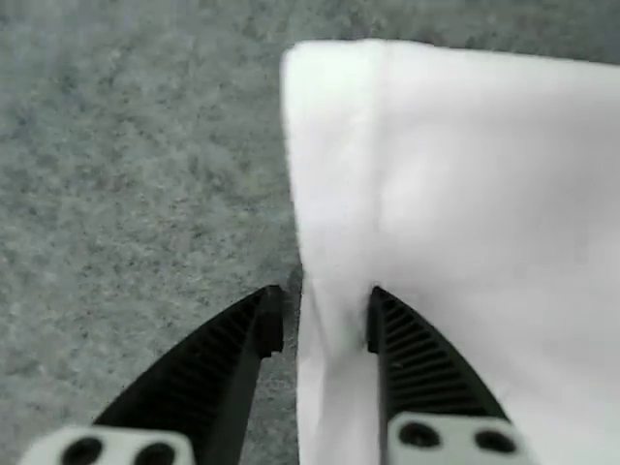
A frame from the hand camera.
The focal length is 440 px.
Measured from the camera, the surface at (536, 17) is 88 mm away.
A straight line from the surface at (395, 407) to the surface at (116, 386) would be 80 mm long.
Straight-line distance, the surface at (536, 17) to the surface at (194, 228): 86 mm.
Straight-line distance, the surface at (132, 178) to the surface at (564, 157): 98 mm.
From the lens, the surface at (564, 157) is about 98 mm away.
